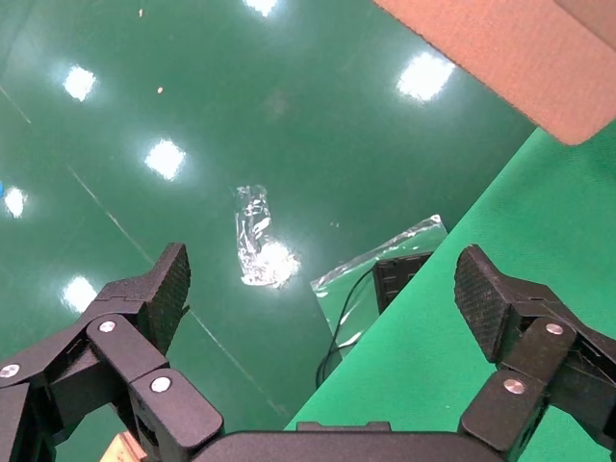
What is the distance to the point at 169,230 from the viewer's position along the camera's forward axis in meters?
0.414

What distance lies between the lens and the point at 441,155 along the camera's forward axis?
301 mm

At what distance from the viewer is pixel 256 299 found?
35.5cm

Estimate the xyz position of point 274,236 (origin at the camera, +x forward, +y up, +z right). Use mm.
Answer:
(356, -5, -28)

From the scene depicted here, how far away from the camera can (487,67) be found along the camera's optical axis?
6.77 inches

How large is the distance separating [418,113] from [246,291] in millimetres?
200

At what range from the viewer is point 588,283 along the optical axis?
0.228m

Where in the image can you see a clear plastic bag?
(352, 300)

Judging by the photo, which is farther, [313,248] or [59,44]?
[59,44]

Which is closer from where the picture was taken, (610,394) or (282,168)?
(610,394)

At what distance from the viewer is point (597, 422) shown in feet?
0.334

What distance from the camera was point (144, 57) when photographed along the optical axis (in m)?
0.474

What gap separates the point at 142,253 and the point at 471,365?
1.072 feet

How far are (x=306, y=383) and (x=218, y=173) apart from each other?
0.205 m

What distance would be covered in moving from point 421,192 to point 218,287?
0.194m

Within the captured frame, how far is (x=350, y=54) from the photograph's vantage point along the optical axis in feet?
1.143

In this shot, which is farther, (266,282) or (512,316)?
(266,282)

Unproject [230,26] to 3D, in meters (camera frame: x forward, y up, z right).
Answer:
(0.418, 0.205, -0.078)
